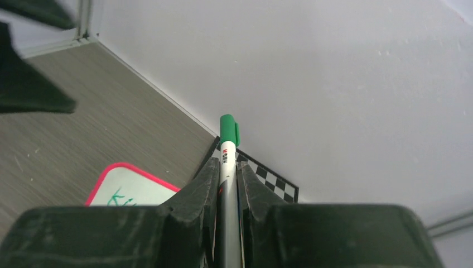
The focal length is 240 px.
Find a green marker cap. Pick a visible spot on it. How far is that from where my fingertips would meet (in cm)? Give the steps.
Where the fingertips would meet: at (228, 166), depth ≈ 14.9 cm
Green marker cap: at (228, 125), depth ≈ 16.8 cm
Ahead = object depth - fingertip depth = 16.8 - 14.9 = 1.9 cm
Right of the fingertips ≈ 0.0 cm
Down from the fingertips ≈ -2.6 cm
Total distance = √(ahead² + right² + down²) = √(1.9² + 0.0² + (-2.6)²) = 3.2 cm
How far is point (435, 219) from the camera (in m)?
0.632
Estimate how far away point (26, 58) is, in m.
0.612
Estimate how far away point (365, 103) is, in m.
0.561
